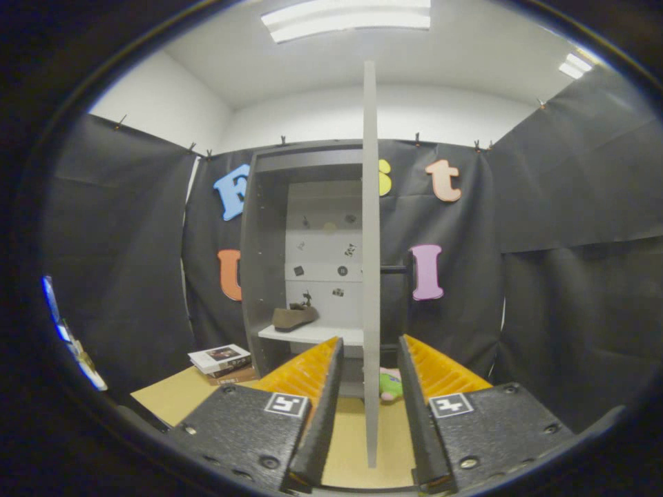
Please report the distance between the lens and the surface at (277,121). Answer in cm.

It's roughly 100.2 centimeters from the lens.

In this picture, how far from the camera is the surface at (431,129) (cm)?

It's roughly 83.6 centimeters from the lens.

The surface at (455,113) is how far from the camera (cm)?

It's about 82.8 centimeters away.

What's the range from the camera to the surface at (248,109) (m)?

Roughly 1.086 meters.

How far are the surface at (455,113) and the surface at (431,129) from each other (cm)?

Just about 24.7 centimeters.

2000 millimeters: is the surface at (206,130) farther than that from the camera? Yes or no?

No.

